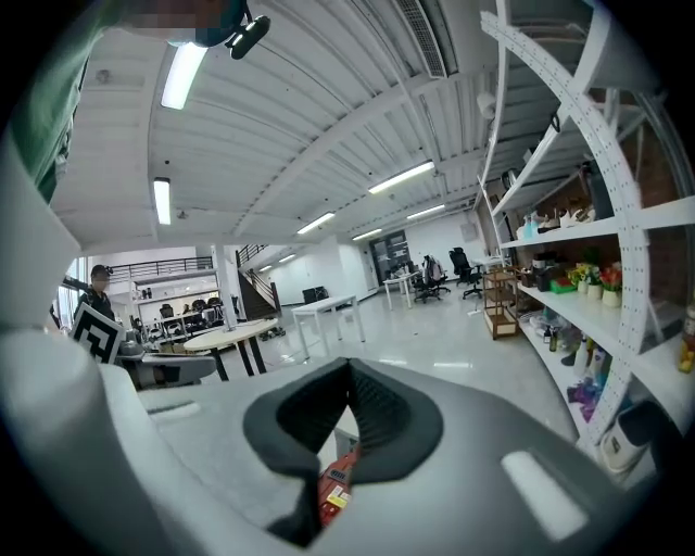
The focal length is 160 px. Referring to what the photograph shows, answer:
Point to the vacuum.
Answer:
[339, 480]

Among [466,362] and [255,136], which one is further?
[255,136]

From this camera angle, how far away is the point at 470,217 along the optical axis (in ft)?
14.183

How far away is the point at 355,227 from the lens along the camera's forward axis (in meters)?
5.216

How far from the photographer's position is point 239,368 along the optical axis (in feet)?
6.869

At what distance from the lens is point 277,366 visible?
207.2 centimetres

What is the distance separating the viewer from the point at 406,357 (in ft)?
5.578

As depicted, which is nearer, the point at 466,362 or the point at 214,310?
the point at 466,362

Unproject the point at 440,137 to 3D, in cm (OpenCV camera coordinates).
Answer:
(146.8, -227.9, 199.2)

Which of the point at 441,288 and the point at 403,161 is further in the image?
the point at 441,288

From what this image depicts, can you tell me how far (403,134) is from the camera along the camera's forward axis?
1918 millimetres

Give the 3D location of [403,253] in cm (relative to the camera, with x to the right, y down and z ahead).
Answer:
(166.4, -72.7, 497.6)

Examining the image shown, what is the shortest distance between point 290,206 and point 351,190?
55.68 inches

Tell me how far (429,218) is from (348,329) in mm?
4102

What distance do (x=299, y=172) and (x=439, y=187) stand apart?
11.571 feet

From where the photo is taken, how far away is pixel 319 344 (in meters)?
2.665

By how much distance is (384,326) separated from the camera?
9.737 ft

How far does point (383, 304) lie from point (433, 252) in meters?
2.255
